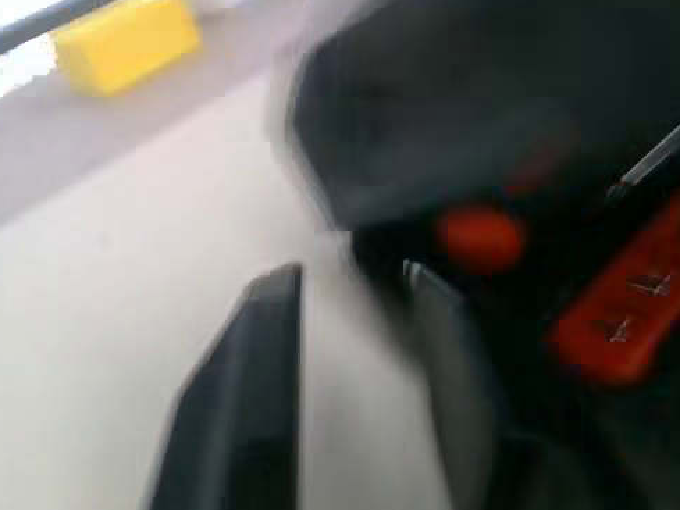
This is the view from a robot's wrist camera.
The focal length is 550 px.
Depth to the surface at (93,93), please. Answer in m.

0.422 metres

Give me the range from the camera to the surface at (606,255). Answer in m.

0.136 metres

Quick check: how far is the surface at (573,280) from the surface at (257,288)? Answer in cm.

8.0 centimetres

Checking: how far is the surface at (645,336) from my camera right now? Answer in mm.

117 millimetres

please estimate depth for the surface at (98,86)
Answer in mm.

411 millimetres

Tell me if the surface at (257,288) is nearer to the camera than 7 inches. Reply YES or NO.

YES

